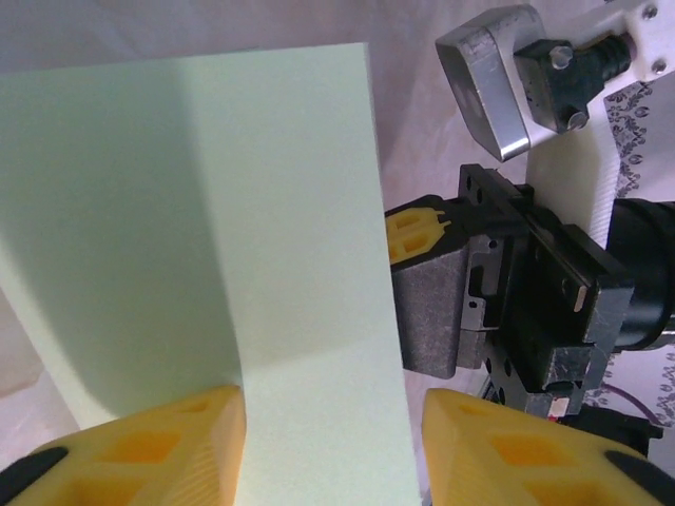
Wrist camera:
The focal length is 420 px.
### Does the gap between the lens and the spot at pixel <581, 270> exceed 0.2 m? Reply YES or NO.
NO

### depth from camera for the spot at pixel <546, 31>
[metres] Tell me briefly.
The spot at pixel <546, 31> is at a depth of 0.115 m.

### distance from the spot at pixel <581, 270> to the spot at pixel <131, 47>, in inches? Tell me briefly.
The distance from the spot at pixel <581, 270> to the spot at pixel <131, 47> is 5.5 in.

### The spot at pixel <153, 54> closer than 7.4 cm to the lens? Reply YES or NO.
NO

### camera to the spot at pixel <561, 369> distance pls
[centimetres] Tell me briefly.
The camera sees the spot at pixel <561, 369> at a depth of 12.5 cm.

